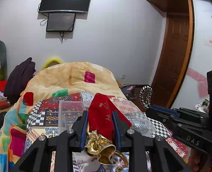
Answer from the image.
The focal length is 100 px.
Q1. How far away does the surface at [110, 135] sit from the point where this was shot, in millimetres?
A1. The surface at [110, 135] sits about 93 millimetres away.

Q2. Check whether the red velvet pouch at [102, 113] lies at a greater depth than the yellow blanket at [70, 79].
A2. no

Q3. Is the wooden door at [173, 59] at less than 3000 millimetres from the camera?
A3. yes

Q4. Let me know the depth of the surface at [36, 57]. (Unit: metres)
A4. Approximately 1.138 metres.

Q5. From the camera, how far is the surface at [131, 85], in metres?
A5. 1.598 metres or so.

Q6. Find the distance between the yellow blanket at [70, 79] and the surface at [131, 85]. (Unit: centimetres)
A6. Straight line: 118.3 centimetres.

